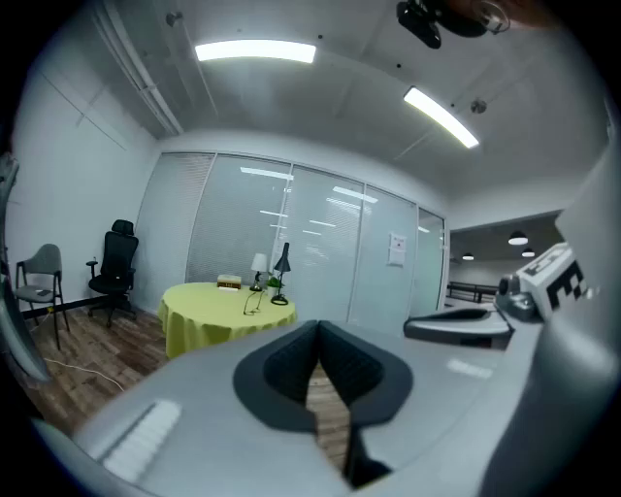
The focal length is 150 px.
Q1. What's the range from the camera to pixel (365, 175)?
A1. 2106 mm

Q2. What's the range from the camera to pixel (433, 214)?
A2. 2425 mm

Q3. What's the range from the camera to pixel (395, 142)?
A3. 2303 mm

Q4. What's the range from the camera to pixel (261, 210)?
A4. 1751 mm

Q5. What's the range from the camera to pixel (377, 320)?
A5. 1976 mm

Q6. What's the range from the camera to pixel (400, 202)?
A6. 2220 mm

